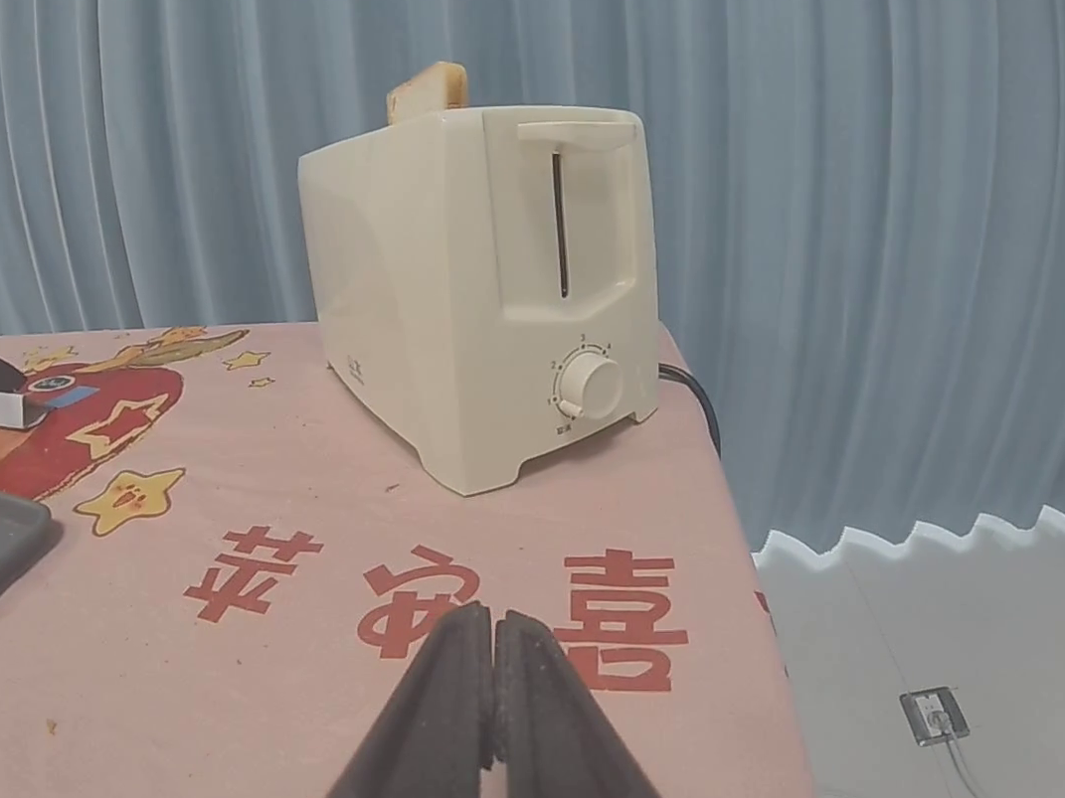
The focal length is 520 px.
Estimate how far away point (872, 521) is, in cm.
101.2
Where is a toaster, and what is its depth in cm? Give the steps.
Location: (488, 296)
Opposite edges: (466, 108), (505, 485)
Apparent span = √((505 - 466)² + (485 - 108)²) = 379 px
Actual span ≈ 15.6 cm
Distance from the camera = focal length × actual span / apparent span = 520 × 15.6 / 379 = 21.4 cm
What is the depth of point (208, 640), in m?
0.149
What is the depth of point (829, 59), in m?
0.726
